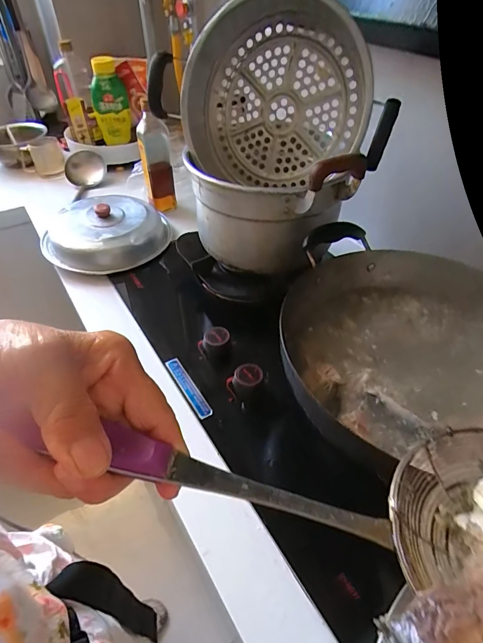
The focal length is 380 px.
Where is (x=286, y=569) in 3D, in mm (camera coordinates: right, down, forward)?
(49, 272, 404)

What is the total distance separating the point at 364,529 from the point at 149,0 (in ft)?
4.570

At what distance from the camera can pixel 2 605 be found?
183 mm

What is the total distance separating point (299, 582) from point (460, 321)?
14.79 inches

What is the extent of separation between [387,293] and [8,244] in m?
0.964

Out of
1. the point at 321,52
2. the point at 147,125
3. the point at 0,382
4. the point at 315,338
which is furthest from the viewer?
the point at 147,125

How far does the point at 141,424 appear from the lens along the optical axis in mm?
193

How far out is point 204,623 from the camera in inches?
39.97

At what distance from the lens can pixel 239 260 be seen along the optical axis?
2.077ft

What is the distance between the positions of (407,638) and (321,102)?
0.681m

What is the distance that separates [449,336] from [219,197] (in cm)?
36.7

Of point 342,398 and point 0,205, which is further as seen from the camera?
point 0,205

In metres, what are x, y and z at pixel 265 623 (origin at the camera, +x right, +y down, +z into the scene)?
(0.025, 0.309, 0.374)

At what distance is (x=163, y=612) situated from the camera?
100.8cm

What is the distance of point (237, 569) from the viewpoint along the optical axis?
40.5 cm

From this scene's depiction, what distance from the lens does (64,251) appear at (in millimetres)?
768

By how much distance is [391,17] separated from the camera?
574mm

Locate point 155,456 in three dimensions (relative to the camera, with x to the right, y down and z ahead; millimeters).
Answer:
(-42, 67, 182)

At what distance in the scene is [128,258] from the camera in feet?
2.555

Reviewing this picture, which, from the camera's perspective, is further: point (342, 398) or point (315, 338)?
point (315, 338)

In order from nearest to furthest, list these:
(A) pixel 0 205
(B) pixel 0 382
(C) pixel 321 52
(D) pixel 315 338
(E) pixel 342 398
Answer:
(B) pixel 0 382 < (E) pixel 342 398 < (D) pixel 315 338 < (C) pixel 321 52 < (A) pixel 0 205

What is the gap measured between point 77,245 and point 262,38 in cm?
48.8

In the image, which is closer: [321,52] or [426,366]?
[426,366]
